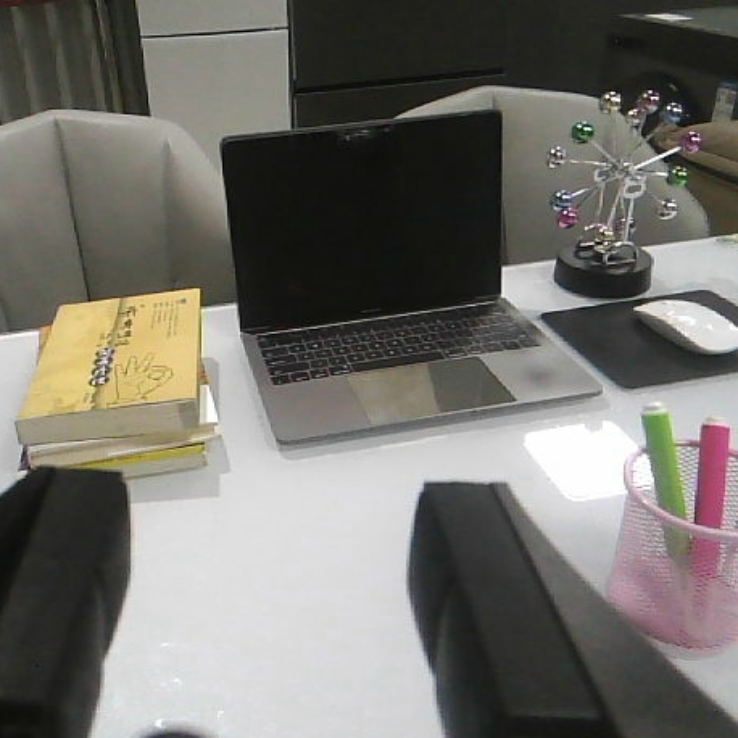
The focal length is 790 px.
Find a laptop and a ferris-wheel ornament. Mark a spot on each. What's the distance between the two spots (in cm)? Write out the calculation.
Laptop: at (377, 323), depth ≈ 85.6 cm
Ferris-wheel ornament: at (606, 266), depth ≈ 90.1 cm
Difference across the image ≈ 27.2 cm
Depth difference = 90.1 - 85.6 = 4.5 cm
Straight-line distance = sqrt(difference across the image^2 + depth difference^2) = sqrt(27.2^2 + 4.5^2) = 27.6 cm
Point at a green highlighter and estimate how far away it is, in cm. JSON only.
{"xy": [656, 422], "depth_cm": 48.2}
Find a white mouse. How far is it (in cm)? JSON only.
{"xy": [685, 323], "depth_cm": 79.2}
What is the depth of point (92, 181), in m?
1.149
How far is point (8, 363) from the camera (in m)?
0.842
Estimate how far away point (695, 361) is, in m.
0.769
